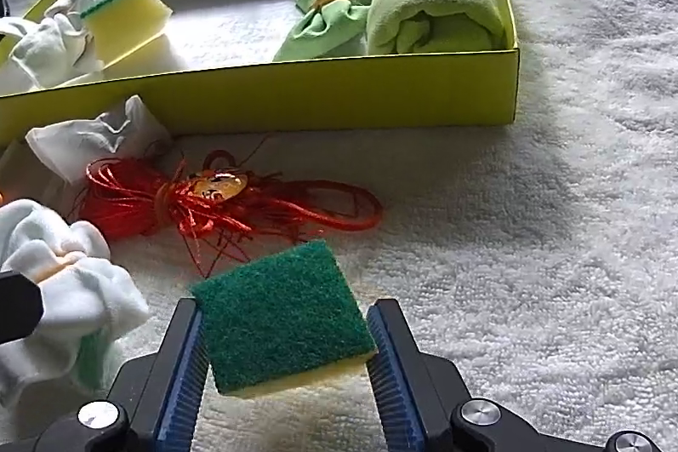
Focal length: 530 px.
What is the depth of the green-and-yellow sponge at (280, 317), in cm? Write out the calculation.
True size ≈ 2.9 cm
Opposite edges: (263, 257), (301, 386)
Apparent size = √((301 − 263)² + (386 − 257)²) = 134 px
Distance from the camera = focal length × true size ÷ apparent size = 530 × 2.9 ÷ 134 = 11.5 cm
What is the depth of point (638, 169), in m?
0.15
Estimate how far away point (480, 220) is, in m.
0.16
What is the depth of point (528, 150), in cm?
17.4
